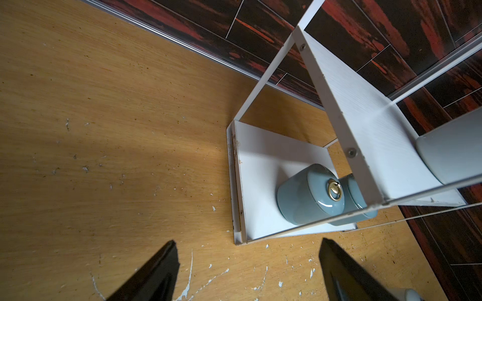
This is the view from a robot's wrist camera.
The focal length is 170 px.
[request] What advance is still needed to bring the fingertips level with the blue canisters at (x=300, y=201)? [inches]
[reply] 4.8 inches.
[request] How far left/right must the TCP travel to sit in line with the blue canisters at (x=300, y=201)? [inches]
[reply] About 3.0 inches to the right, I think.
